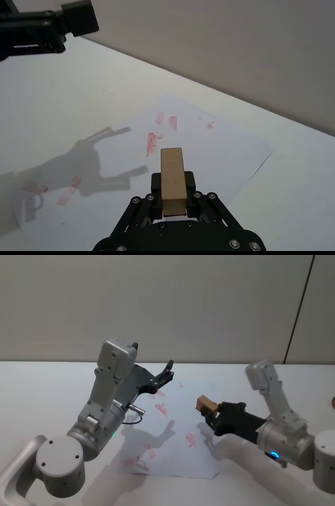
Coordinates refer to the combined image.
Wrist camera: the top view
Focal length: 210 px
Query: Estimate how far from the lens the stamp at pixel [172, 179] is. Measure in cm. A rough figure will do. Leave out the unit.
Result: 16
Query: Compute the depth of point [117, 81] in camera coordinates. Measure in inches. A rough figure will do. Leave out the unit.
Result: 18
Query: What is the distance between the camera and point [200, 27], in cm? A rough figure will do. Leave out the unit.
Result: 36
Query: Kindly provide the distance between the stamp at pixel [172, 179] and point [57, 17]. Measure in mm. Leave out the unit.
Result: 142
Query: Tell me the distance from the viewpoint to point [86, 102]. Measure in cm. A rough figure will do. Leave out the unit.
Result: 39
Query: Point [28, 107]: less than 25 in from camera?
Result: yes
